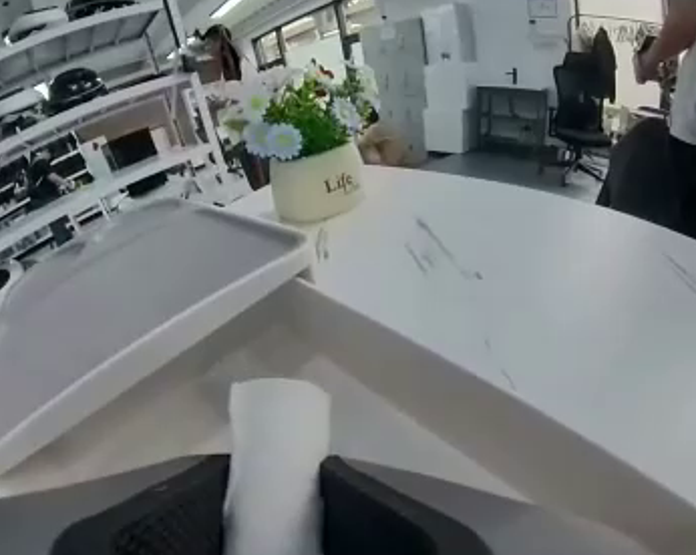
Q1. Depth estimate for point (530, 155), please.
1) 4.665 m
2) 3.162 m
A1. 2) 3.162 m

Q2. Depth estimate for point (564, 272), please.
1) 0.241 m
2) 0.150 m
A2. 1) 0.241 m

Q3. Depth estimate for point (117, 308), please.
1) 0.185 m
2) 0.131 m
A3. 2) 0.131 m

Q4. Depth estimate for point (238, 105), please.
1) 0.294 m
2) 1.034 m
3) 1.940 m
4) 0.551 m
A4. 1) 0.294 m

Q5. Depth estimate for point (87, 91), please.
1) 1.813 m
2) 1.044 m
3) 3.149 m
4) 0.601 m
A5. 2) 1.044 m

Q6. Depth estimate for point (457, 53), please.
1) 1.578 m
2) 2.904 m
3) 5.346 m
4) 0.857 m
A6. 2) 2.904 m

